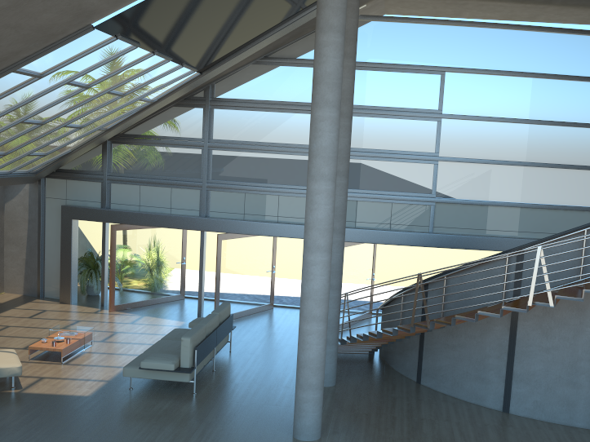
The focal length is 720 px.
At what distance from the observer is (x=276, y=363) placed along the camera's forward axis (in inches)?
514

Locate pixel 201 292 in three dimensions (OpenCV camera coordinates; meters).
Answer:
(-2.07, 1.60, 16.26)

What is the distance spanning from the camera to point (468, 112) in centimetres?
1518

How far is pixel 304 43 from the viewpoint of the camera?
15.4 m

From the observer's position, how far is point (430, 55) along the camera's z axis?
596 inches

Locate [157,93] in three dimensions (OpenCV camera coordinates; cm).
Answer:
(-269, -249, 1444)

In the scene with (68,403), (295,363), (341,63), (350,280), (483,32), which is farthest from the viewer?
(350,280)

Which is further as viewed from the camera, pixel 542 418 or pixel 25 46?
pixel 542 418

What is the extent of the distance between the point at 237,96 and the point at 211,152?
1.33 m

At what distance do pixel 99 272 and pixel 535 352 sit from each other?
11502 millimetres

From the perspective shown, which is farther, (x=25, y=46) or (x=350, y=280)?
(x=350, y=280)

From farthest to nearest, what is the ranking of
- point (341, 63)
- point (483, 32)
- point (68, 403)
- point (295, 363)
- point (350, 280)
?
point (350, 280) > point (483, 32) > point (295, 363) > point (68, 403) > point (341, 63)

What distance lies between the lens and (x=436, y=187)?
15359mm

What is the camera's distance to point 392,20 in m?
15.1

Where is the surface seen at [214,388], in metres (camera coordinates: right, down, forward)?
(-1.28, 2.67, 11.52)

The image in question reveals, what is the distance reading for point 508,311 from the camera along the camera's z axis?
32.6 ft

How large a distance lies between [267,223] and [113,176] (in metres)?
3.81

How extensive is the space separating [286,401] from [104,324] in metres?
5.78

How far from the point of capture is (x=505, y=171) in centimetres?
1528

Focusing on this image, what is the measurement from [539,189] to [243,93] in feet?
22.0

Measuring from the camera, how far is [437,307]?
38.8 feet

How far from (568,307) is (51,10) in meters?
7.94
